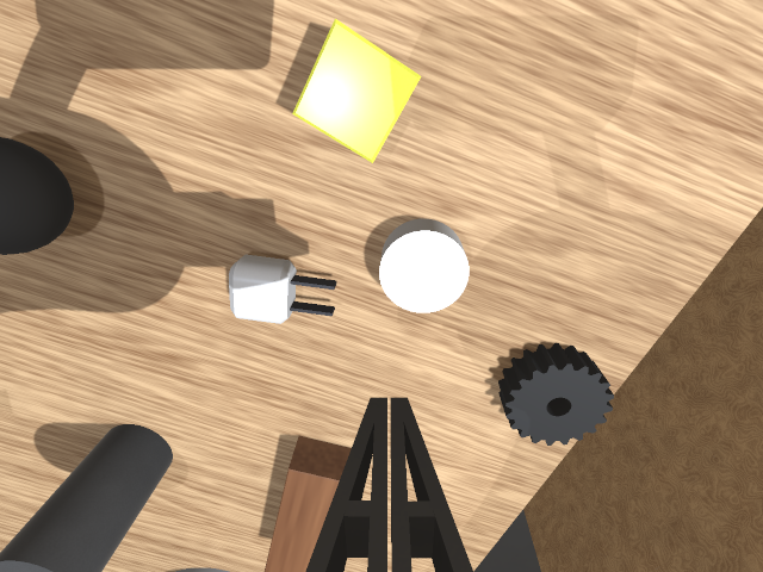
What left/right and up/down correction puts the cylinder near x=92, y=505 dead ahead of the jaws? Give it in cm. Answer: 13.4 centimeters left, then 10.4 centimeters down
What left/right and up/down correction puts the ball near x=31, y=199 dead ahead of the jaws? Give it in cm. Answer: 12.4 centimeters left, then 3.1 centimeters up
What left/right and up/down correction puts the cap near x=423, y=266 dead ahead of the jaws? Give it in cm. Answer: 1.4 centimeters right, then 0.4 centimeters up
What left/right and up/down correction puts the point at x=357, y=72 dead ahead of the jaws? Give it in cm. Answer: 1.0 centimeters left, then 7.0 centimeters up
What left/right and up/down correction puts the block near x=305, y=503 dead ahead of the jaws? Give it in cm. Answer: 4.2 centimeters left, then 12.8 centimeters down
